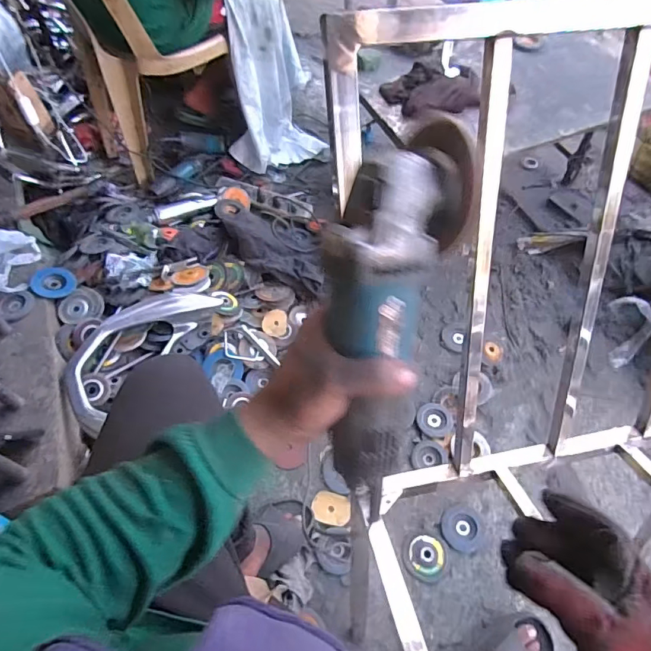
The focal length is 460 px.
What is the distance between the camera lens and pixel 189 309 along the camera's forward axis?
1151 millimetres

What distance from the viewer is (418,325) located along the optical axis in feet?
4.27

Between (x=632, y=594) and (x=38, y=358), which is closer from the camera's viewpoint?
(x=632, y=594)

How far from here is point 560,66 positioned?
125.7cm

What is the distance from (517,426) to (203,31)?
4.449 feet

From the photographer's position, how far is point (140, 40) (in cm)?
117.7

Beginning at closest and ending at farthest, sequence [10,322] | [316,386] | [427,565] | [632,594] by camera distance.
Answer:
[316,386]
[632,594]
[427,565]
[10,322]

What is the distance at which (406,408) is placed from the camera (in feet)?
3.79

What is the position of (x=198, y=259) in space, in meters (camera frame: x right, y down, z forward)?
(-0.350, -0.182, 1.263)

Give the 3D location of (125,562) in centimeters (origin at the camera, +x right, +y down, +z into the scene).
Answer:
(-13.5, 16.0, 31.0)

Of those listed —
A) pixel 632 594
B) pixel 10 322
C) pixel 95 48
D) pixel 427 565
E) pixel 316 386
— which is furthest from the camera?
pixel 95 48

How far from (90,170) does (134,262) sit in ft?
1.71

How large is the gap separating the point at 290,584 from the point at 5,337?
836 millimetres

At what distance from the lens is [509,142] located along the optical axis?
3.676ft

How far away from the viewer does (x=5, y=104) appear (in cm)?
105.3

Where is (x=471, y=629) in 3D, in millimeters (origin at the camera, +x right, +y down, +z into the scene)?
(292, 608, 918)

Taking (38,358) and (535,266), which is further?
(535,266)

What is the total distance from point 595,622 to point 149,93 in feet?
5.88

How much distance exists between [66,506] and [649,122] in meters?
1.88

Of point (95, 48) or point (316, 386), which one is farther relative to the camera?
point (95, 48)

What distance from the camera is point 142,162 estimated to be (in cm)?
151.1

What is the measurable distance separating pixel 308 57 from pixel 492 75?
1879 mm

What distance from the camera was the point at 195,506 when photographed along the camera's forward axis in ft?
1.05
